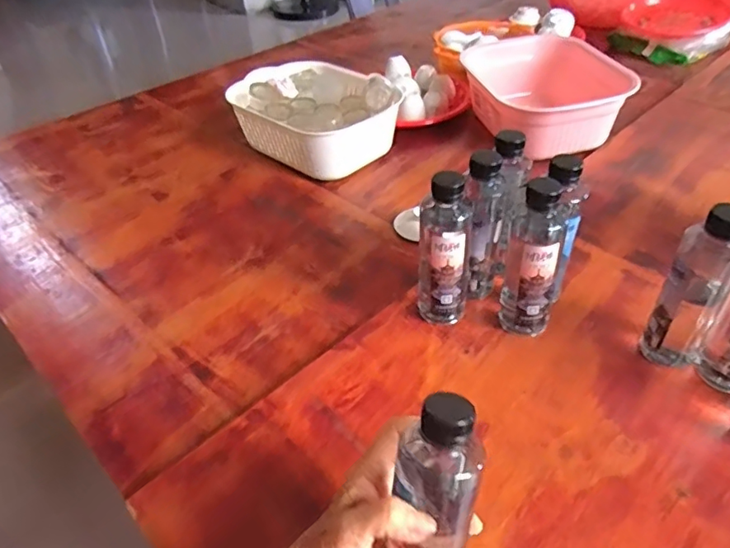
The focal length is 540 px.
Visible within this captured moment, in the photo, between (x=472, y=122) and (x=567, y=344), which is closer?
(x=567, y=344)

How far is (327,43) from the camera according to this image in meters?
1.407

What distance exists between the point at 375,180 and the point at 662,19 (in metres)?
0.870

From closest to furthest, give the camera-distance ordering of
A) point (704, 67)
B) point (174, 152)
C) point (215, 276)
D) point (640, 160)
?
point (215, 276) < point (640, 160) < point (174, 152) < point (704, 67)

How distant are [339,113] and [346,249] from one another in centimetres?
27.8

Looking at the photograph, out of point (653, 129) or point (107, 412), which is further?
point (653, 129)

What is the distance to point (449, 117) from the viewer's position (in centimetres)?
101.6

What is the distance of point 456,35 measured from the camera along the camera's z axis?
118.6cm

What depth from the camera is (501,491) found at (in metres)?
0.458

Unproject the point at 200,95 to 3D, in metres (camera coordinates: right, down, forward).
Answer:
(-0.364, -0.395, 1.193)

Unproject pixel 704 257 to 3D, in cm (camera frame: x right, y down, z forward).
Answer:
(31.7, -1.6, 49.6)

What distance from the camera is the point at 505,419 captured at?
1.667ft

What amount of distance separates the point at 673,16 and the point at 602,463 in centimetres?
119.1

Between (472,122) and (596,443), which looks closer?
(596,443)

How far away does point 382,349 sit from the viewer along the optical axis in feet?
1.923

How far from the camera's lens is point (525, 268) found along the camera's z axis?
20.72 inches

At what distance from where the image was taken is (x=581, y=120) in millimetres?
831

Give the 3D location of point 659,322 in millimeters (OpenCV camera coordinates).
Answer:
(290, 48, 524)

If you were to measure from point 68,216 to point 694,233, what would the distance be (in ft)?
2.787

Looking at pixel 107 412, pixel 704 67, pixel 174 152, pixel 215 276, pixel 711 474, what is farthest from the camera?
pixel 704 67

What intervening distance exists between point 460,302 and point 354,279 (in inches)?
6.08

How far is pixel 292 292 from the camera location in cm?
68.3

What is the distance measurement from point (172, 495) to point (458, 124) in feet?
2.605
